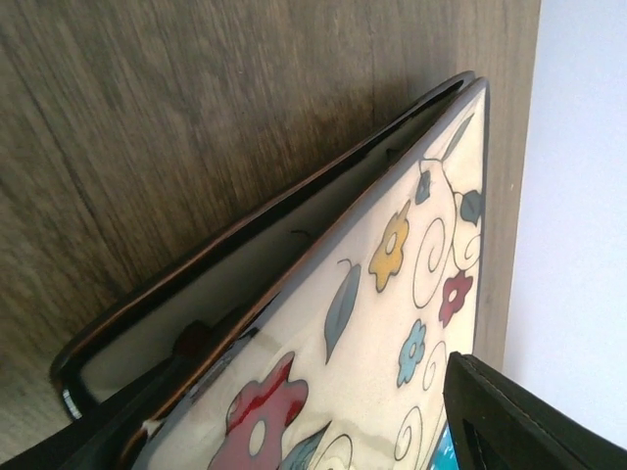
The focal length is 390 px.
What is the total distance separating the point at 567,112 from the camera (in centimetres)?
37.6

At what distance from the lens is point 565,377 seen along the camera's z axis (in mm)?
582

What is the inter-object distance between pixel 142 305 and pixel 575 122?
1.431 ft

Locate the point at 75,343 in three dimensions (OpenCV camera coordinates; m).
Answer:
(-0.046, 0.020, 0.073)

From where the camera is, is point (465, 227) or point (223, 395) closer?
point (223, 395)

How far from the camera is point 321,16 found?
12.8 centimetres

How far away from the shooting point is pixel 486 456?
8.0 centimetres

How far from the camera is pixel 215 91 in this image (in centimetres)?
10.4

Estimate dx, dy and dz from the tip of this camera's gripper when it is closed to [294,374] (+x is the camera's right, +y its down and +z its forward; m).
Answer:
(-0.007, 0.004, 0.015)

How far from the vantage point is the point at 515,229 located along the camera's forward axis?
0.444 metres

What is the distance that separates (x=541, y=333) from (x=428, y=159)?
20.53 inches

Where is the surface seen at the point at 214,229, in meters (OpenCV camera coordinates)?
(-0.031, -0.003, 0.115)

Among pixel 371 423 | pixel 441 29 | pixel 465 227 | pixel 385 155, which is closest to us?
pixel 385 155

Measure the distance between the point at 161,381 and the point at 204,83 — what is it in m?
0.074

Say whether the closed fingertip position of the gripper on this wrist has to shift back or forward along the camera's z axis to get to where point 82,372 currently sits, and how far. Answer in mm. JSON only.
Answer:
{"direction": "back", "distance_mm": 22}

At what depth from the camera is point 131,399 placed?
0.234 feet

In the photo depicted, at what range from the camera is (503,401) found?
0.070 meters

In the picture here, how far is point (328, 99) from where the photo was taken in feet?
0.459

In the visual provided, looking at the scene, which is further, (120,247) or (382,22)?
(382,22)

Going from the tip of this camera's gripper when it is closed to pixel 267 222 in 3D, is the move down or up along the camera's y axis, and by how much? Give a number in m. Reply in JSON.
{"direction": "up", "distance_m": 0.039}

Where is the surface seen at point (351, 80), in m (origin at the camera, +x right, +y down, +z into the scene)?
(0.013, -0.061, 0.148)

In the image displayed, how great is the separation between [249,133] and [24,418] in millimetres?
91

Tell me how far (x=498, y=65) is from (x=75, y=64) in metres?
0.278

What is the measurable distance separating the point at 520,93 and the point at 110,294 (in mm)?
359

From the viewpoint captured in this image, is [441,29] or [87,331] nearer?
[87,331]

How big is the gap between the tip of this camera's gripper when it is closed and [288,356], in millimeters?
14

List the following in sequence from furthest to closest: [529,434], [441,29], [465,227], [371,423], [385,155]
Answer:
[465,227] → [441,29] → [371,423] → [385,155] → [529,434]
